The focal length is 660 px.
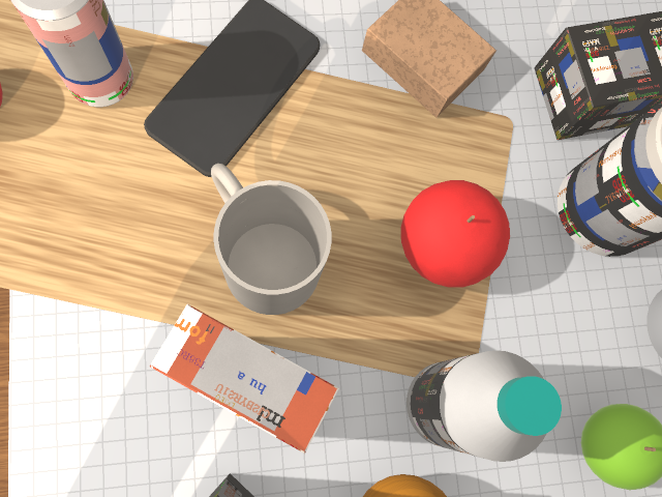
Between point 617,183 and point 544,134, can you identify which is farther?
point 544,134

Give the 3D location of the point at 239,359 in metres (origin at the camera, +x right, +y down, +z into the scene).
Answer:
(-0.046, 0.056, 0.334)

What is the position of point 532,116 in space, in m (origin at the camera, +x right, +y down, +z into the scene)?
(0.173, -0.113, 0.572)

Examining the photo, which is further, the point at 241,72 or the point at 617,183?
the point at 241,72

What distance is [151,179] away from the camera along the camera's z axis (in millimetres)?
529

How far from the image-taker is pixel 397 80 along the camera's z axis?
0.562m

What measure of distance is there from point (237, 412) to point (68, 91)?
340 millimetres

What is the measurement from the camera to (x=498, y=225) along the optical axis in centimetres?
47.3

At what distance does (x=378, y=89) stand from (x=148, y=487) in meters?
0.362

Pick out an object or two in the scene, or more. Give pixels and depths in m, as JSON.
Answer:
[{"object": "box", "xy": [427, 51], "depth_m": 0.536}, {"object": "phone", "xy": [232, 86], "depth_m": 0.544}]

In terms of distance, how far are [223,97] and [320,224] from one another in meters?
0.162

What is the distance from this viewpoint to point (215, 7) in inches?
22.38

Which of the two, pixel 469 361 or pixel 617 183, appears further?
pixel 617 183

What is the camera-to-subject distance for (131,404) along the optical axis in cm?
49.1

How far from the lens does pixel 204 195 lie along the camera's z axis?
0.530 metres

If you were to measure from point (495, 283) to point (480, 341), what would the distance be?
0.161 ft

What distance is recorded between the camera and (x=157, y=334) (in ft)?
1.652

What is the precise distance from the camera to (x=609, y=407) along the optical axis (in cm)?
48.9
